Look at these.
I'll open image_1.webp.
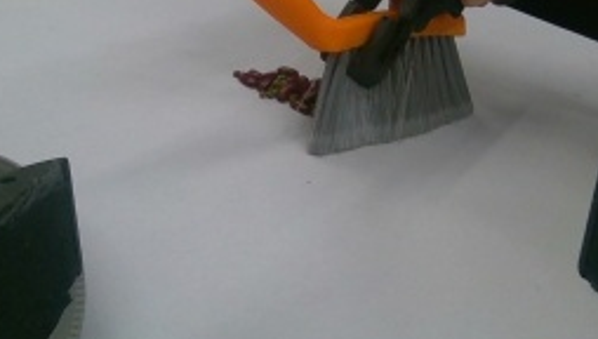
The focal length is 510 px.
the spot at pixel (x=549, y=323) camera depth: 23.6 cm
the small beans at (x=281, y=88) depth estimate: 34.3 cm
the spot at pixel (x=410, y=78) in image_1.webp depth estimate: 32.7 cm
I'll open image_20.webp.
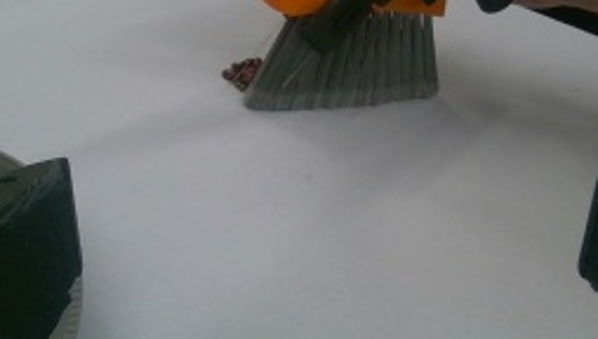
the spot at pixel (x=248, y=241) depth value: 23.0 cm
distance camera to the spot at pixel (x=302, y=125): 31.0 cm
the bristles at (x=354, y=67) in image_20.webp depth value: 33.1 cm
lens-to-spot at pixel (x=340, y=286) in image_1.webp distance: 22.6 cm
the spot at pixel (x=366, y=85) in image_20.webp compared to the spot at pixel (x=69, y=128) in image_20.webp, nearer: the spot at pixel (x=69, y=128) in image_20.webp
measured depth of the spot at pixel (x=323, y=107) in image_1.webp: 29.9 cm
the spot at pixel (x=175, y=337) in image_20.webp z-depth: 18.7 cm
